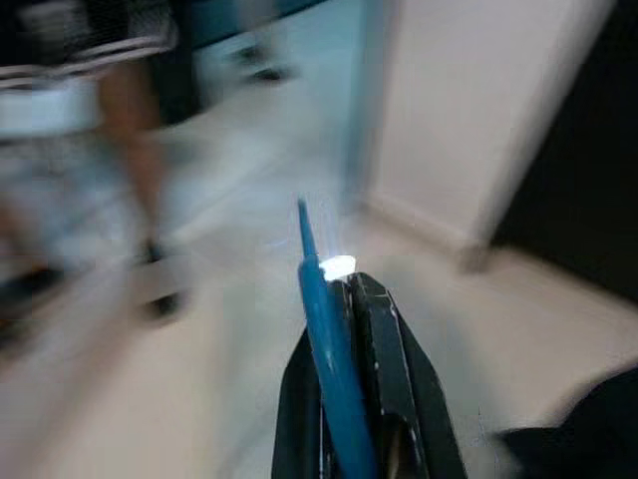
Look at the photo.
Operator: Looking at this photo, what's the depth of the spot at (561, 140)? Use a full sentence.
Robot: The picture puts the spot at (561, 140) at a depth of 85.9 centimetres.
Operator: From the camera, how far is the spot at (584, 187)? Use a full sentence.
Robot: The distance between the camera and the spot at (584, 187) comes out to 87.8 centimetres.
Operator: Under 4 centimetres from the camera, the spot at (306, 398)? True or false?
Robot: false
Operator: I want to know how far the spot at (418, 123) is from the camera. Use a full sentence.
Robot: The estimated depth of the spot at (418, 123) from the camera is 91.5 centimetres.
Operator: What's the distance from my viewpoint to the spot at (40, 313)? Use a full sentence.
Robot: The spot at (40, 313) appears at a camera distance of 90.7 centimetres.
